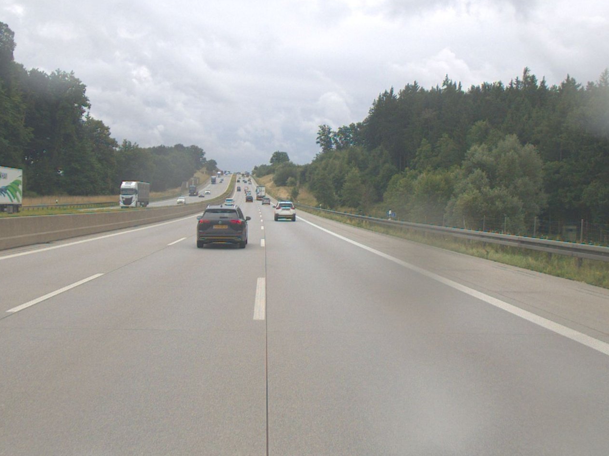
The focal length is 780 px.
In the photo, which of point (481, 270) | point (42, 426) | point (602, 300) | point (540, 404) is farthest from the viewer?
point (481, 270)

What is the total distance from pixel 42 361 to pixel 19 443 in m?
2.62

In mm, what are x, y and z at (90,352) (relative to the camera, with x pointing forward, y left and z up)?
(8036, 2227, -1236)

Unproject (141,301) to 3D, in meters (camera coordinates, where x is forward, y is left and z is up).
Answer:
(12.01, 2.53, -1.10)

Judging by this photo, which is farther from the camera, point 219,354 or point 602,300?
point 602,300

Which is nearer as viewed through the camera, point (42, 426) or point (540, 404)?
point (42, 426)

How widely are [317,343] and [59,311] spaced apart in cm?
424

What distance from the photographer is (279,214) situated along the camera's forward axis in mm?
66014

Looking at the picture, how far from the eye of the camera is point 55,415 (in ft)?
18.4

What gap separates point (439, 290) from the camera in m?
14.5

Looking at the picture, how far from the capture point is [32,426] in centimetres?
525

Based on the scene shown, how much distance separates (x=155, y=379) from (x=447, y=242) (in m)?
24.1

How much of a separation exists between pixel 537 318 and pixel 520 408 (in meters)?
5.20

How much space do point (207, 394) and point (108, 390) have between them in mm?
828

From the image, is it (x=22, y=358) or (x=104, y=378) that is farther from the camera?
(x=22, y=358)

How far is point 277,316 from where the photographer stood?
1085 cm

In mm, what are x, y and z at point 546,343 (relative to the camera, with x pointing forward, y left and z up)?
(9005, -2751, -1258)

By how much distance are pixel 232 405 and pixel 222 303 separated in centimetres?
615

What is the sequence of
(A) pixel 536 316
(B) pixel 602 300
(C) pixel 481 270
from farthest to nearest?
(C) pixel 481 270 → (B) pixel 602 300 → (A) pixel 536 316

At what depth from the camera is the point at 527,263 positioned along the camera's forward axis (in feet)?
67.7

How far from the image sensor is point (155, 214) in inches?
2403

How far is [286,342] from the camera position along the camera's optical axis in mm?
8837

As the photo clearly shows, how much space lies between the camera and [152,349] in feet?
27.0
